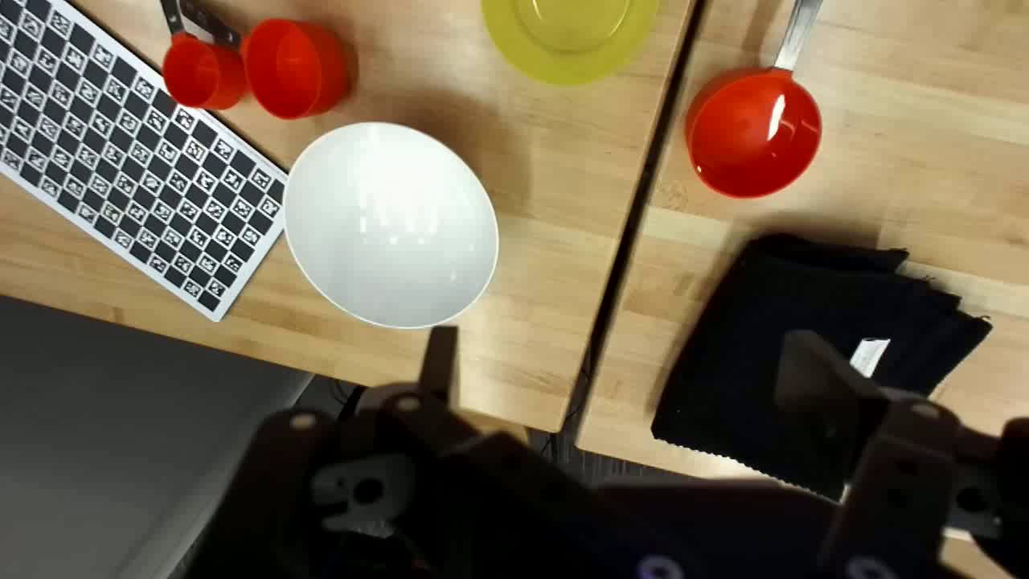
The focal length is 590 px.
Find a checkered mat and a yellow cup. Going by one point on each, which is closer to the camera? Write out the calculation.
Checkered mat: pixel (138, 155), depth ≈ 54.5 cm
Yellow cup: pixel (570, 40), depth ≈ 44.3 cm
Comparison: 44.3 < 54.5
Closer to the camera: yellow cup
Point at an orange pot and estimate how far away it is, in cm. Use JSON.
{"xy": [752, 136], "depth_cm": 45.7}
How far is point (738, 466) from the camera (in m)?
0.614
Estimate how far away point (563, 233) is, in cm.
52.2
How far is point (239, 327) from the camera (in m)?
0.631
